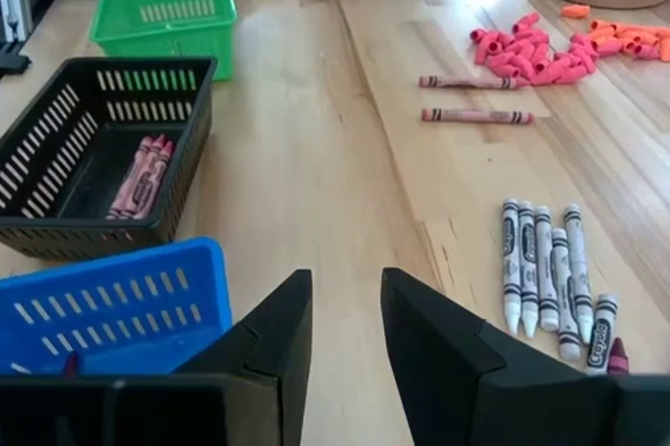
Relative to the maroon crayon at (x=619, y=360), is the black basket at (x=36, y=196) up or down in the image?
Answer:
up
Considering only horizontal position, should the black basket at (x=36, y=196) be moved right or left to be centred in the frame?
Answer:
right
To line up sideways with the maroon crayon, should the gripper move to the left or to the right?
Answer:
right
